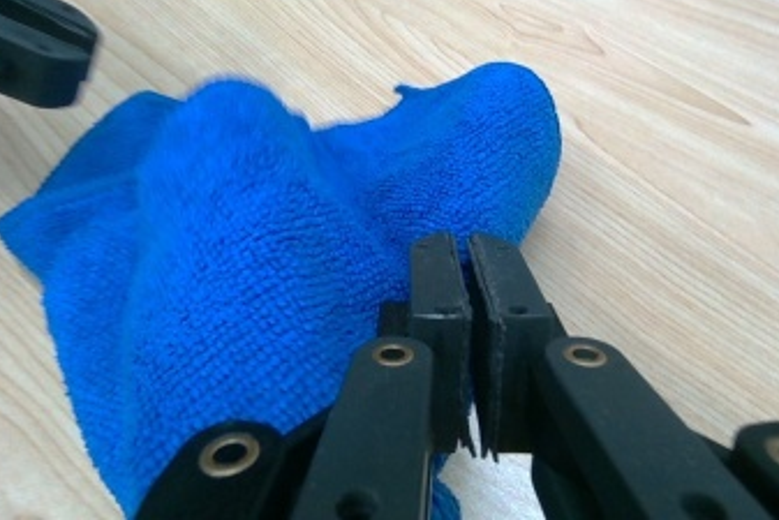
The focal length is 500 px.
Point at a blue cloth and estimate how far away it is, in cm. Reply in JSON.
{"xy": [211, 234], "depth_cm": 9.3}
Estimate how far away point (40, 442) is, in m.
0.141
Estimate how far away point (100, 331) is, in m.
0.113
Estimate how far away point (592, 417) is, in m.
0.057
